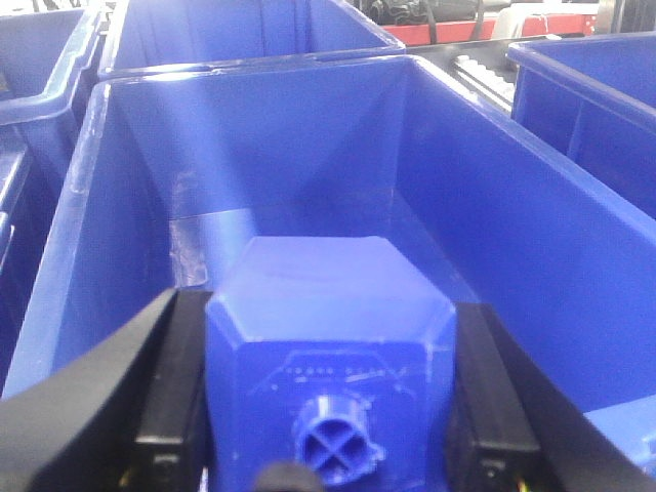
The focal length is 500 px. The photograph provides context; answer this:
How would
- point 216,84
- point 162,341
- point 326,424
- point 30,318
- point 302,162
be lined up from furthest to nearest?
point 302,162, point 216,84, point 30,318, point 162,341, point 326,424

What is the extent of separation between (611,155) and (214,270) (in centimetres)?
39.9

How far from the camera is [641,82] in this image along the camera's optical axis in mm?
684

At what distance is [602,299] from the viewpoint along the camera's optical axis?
0.332m

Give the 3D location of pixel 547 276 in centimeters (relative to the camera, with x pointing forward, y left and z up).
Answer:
(37.7, -17.3, -3.9)

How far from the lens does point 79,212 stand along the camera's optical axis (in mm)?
323

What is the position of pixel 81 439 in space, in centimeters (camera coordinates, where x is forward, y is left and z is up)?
(6.4, 2.9, -2.7)

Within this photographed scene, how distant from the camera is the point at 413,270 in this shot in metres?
0.104

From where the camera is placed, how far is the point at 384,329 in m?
0.079

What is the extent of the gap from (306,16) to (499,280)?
0.651m

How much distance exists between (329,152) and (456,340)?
519mm

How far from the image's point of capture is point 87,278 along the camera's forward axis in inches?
11.97

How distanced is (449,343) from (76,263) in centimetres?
25.9

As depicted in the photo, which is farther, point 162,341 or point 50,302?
point 50,302

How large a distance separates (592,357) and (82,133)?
421 mm

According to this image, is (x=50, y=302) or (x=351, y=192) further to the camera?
(x=351, y=192)

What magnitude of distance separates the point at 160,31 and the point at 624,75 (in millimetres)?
724

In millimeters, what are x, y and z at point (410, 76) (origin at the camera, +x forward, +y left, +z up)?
(561, -107, 163)

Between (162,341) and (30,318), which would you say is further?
(30,318)

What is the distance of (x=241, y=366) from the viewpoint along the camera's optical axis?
7.6 cm

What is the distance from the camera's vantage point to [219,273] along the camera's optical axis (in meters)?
0.518

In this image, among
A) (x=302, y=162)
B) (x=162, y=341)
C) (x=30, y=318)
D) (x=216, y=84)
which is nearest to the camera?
(x=162, y=341)

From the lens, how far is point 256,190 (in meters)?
0.604
